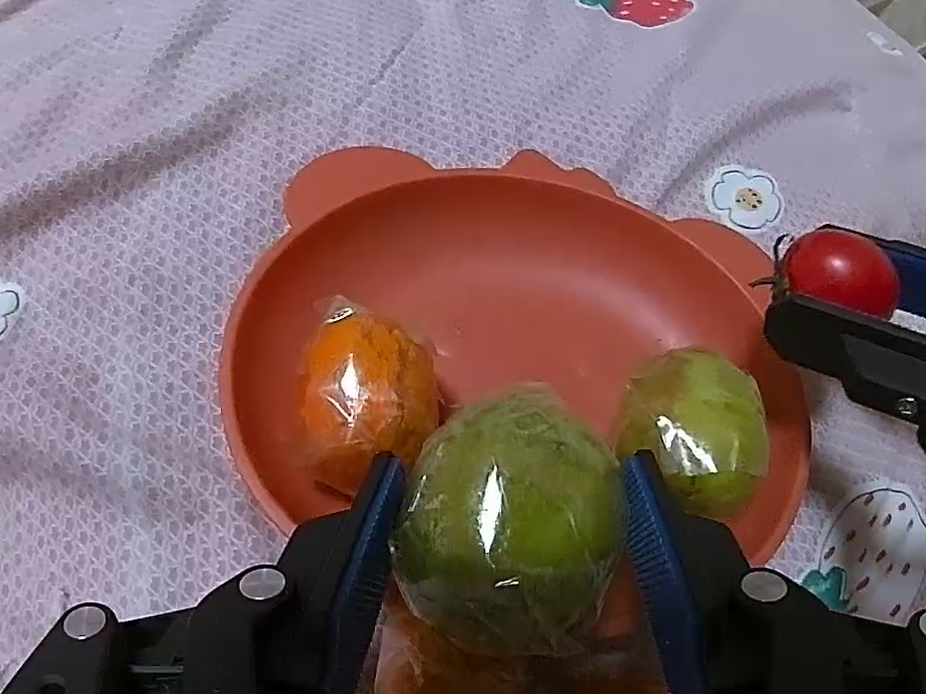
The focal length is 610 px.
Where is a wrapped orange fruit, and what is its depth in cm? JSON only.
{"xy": [366, 384], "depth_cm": 12.5}
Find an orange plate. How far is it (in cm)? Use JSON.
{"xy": [510, 255], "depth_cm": 18.5}
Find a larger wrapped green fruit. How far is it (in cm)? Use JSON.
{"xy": [510, 523], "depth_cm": 9.5}
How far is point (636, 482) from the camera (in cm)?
10.7
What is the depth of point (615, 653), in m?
0.138
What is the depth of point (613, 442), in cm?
14.8
